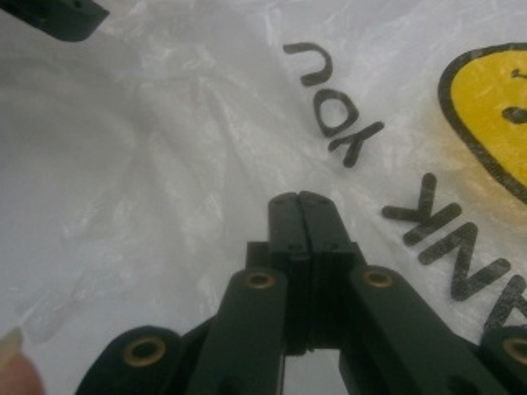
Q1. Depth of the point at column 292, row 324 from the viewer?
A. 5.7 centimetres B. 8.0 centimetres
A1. B. 8.0 centimetres

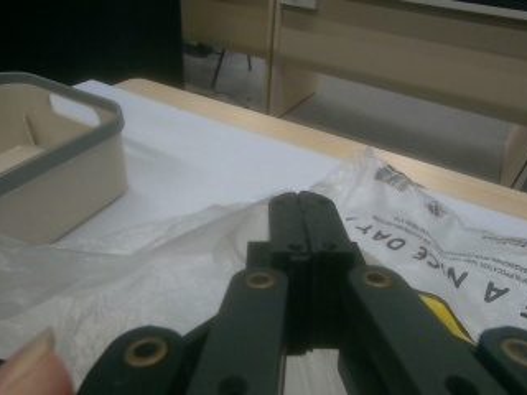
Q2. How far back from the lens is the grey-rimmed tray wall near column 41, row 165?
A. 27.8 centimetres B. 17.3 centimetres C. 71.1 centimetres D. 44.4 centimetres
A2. A. 27.8 centimetres

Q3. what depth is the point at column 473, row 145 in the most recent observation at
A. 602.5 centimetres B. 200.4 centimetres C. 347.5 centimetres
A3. B. 200.4 centimetres

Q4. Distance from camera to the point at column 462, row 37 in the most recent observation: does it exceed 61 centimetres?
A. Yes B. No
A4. A. Yes

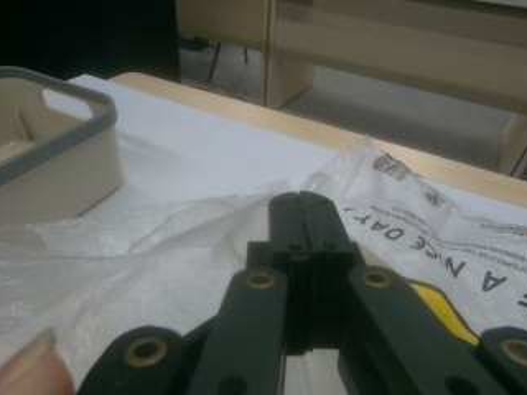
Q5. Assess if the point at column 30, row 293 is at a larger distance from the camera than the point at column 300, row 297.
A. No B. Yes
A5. B. Yes

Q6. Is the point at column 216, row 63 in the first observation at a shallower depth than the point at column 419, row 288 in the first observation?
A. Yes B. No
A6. B. No

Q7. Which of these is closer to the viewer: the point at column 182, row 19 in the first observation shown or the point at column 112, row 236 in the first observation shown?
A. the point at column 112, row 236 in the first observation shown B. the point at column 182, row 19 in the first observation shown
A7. A. the point at column 112, row 236 in the first observation shown

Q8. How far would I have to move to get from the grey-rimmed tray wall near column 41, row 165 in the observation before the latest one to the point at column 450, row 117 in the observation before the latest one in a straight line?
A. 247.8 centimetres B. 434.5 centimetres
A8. A. 247.8 centimetres

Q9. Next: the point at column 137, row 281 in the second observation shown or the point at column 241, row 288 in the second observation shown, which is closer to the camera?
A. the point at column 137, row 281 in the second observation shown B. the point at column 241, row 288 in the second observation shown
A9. B. the point at column 241, row 288 in the second observation shown

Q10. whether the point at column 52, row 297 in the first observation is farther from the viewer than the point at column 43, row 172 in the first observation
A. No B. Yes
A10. A. No

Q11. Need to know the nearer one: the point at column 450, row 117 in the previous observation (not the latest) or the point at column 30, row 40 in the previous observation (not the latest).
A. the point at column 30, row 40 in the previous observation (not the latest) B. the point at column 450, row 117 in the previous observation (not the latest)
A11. A. the point at column 30, row 40 in the previous observation (not the latest)

